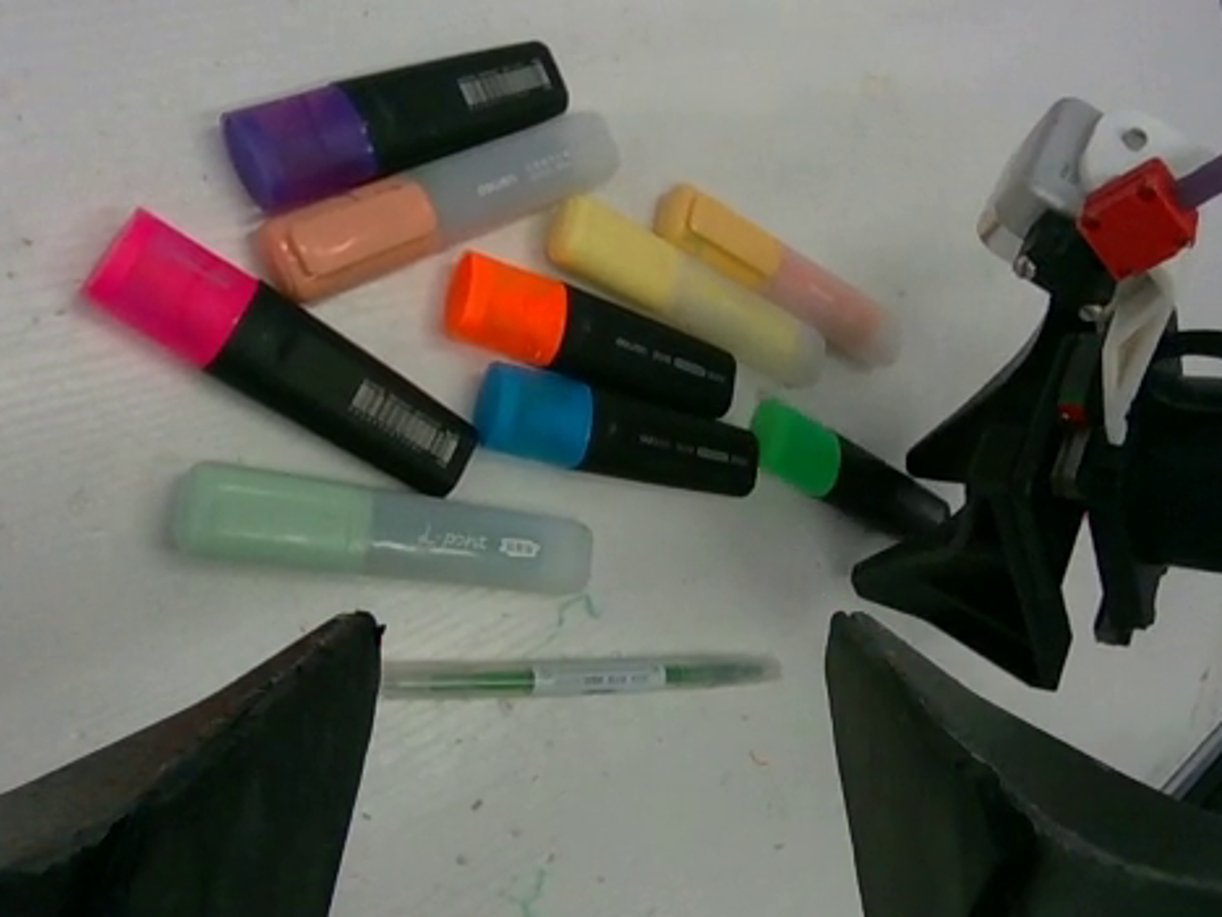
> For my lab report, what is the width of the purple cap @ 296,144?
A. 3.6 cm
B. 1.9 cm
A
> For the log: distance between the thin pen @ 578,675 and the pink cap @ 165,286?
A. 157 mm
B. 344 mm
A
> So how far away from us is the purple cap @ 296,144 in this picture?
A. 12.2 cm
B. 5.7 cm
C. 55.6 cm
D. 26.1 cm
D
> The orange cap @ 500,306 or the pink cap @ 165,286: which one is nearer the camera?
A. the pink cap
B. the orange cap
A
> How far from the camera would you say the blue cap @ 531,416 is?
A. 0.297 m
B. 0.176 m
A
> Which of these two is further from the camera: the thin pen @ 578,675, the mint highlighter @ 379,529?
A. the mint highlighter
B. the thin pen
B
